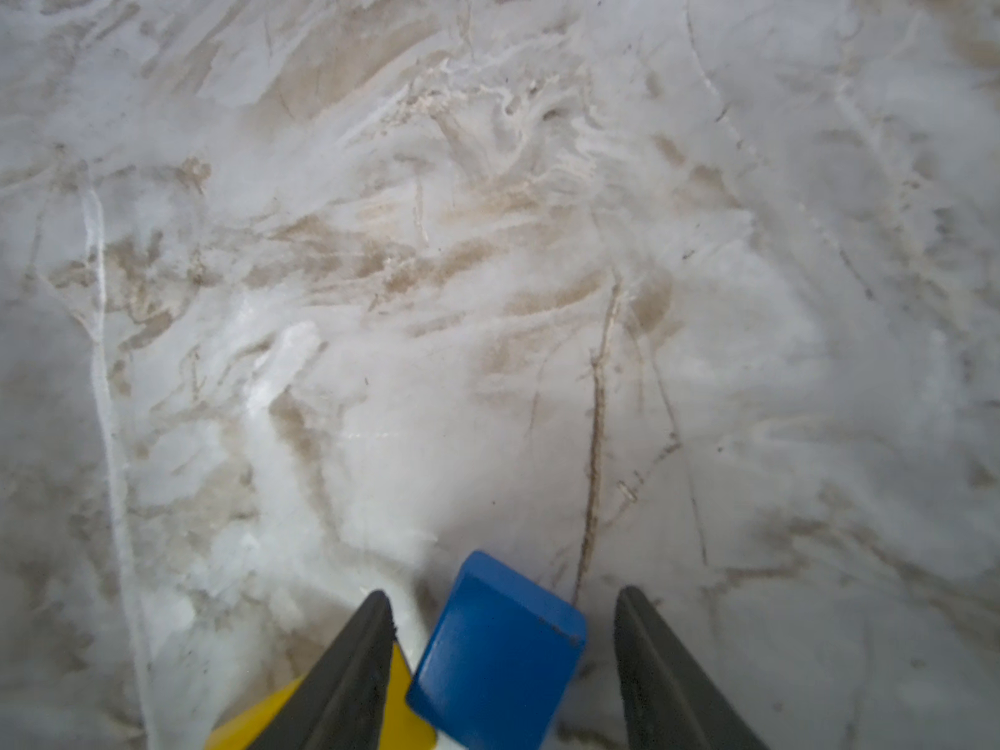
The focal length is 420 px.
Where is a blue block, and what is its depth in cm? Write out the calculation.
Location: (507, 642)
Edge pixels: (433, 631), (563, 691)
Apparent size = √((563 - 433)² + (691 - 631)²) = 143 px
Actual size ≈ 2.9 cm
Depth = focal length × actual size / apparent size = 420 × 2.9 / 143 = 8.5 cm
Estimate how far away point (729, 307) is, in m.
0.104
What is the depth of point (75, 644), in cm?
12.3
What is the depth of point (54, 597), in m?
0.127
